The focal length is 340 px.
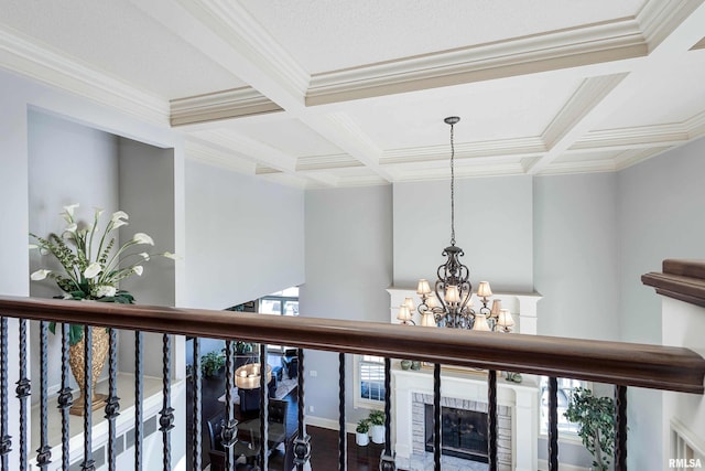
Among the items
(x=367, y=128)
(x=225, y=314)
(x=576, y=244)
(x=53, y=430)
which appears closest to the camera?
(x=225, y=314)

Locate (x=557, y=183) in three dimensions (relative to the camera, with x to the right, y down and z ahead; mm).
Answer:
(3029, -763, 4988)

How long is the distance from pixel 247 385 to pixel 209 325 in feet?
9.03

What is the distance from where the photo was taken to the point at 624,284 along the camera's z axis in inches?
181

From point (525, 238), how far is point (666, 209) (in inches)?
63.7

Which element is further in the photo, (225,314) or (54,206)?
(54,206)

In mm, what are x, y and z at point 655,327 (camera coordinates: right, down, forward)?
(3250, 979, 3623)

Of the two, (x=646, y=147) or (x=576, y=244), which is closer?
(x=646, y=147)

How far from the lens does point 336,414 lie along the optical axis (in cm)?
599

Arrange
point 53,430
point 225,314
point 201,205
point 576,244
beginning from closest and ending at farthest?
point 225,314, point 53,430, point 201,205, point 576,244

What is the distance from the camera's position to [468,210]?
5.12 m

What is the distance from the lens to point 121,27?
5.53ft

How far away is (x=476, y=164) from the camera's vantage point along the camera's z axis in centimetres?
456

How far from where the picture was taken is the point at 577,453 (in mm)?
4879

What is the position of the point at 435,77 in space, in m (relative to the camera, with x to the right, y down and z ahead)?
(0.49, -0.93, 2.00)

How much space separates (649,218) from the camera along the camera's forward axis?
387 centimetres

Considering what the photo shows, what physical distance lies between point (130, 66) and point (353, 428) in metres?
5.96

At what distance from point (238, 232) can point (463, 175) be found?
3.32 metres

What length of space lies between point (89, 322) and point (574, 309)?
567cm

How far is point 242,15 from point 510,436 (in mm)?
5725

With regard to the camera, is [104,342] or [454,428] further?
[454,428]

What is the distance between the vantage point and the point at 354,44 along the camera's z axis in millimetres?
1821

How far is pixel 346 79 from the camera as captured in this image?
84.9 inches
